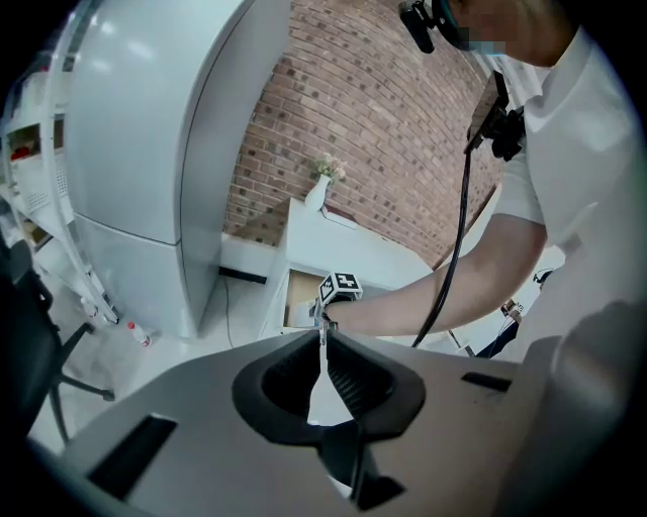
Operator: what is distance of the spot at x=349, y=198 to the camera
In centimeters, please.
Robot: Somewhere near 104 centimeters.
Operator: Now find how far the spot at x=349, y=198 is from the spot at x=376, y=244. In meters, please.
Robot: approx 0.38 meters
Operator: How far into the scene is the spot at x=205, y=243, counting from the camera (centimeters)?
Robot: I'd estimate 64 centimeters.
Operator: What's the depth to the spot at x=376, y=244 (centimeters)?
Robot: Approximately 101 centimeters.
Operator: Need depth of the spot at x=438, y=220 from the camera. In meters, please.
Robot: Approximately 1.33 meters.
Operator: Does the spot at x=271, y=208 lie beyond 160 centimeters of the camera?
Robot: No
